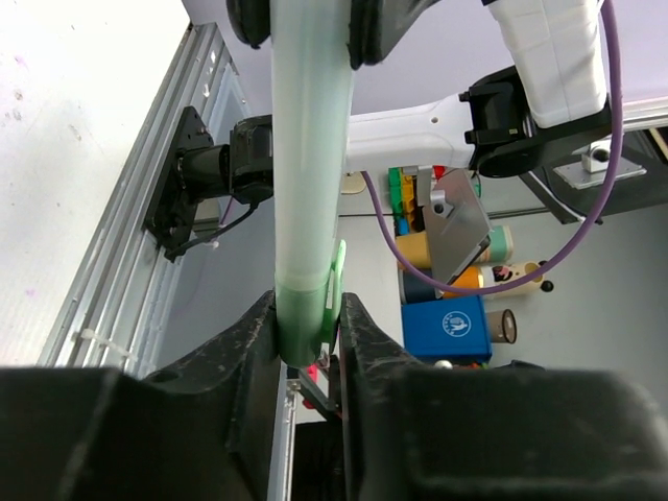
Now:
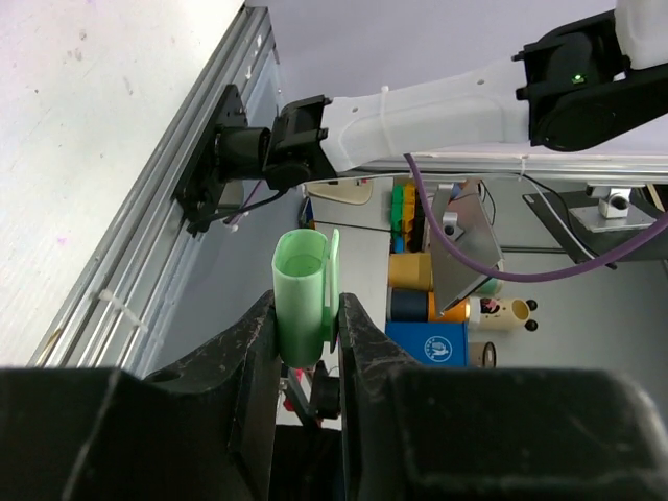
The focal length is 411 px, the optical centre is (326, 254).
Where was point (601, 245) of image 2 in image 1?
[587, 202]
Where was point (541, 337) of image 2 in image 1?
[558, 298]
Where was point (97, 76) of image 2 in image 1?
[41, 130]
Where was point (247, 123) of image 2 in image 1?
[213, 141]
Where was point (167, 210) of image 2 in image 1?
[140, 240]
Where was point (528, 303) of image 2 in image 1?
[541, 264]
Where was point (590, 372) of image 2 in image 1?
on the gripper
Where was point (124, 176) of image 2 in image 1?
[87, 219]
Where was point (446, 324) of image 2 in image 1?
[461, 298]
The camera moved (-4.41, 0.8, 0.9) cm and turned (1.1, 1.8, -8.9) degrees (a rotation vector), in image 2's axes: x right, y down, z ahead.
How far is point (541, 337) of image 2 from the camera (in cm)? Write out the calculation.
Same point in image 1: (558, 298)
Lens distortion: small
Without the rotation = (558, 298) rotated by (-1.1, -1.8, 8.9) degrees = (532, 339)
Disparity in x = 532 − 541 = -9 px, too small to triangulate
Estimated depth ≈ 254.9 cm
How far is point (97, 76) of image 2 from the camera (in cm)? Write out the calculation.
Same point in image 1: (41, 130)
Lens distortion: small
Without the rotation = (41, 130) rotated by (-1.1, -1.8, 8.9) degrees = (46, 92)
Disparity in x = 46 − 97 = -51 px
Pixels from centre = 46 − 326 = -280 px
Depth = (focal length × move right − pixels from centre × move ahead) / disparity = (411 × (-4.41) − (-280) × 0.9) / (-51) = (-1812.51 − (-252)) / (-51) = -1560.51 / (-51) = 30.6 cm
